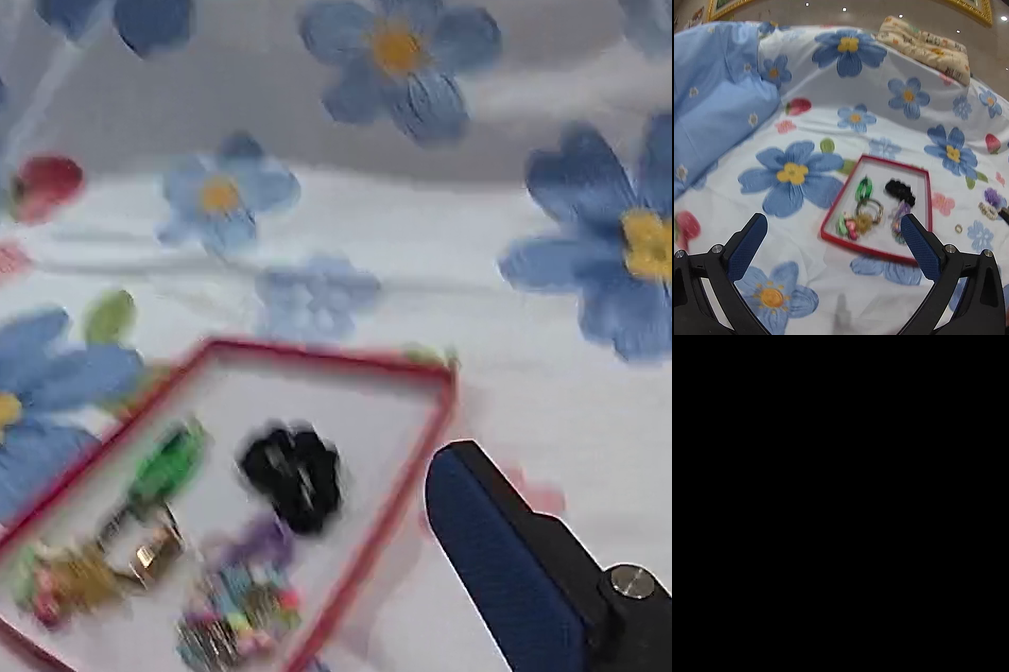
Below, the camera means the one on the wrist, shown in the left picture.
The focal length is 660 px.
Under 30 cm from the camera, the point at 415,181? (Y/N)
N

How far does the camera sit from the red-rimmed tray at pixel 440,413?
41 cm

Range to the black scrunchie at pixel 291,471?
40 cm

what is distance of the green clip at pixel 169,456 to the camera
44 cm

